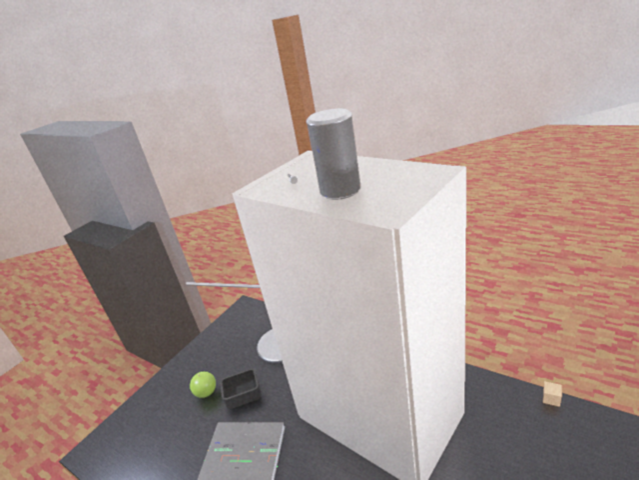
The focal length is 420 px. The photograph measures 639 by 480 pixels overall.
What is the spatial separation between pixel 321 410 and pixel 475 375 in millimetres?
402

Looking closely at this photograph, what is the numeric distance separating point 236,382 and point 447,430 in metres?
0.561

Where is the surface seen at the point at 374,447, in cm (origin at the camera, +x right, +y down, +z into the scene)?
(11.3, 42.4, 86.2)

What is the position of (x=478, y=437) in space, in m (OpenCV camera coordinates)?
(0.344, 0.426, 0.910)

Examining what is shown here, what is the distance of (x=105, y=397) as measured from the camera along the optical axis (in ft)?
7.376

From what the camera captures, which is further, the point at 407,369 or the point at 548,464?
the point at 548,464

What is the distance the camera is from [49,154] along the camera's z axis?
83.32 inches

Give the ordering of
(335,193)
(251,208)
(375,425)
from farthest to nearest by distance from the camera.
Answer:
1. (375,425)
2. (251,208)
3. (335,193)

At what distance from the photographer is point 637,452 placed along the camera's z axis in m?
0.829

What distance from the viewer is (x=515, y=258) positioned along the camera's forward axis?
8.771 ft

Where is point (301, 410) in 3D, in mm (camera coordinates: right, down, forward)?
(-44, 406, 1005)

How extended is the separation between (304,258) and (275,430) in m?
0.519

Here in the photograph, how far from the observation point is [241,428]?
1.010 m

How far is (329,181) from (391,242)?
0.141 meters

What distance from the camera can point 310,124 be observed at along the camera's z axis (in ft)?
1.951

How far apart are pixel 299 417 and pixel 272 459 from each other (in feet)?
0.412

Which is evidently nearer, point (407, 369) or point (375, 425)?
point (407, 369)

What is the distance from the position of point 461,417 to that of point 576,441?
22.5cm

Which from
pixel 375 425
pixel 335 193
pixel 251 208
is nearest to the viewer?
pixel 335 193

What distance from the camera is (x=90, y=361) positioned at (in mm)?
2518

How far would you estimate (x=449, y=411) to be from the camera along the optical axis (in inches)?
34.41

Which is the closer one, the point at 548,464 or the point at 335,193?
the point at 335,193

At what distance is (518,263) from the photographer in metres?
2.625
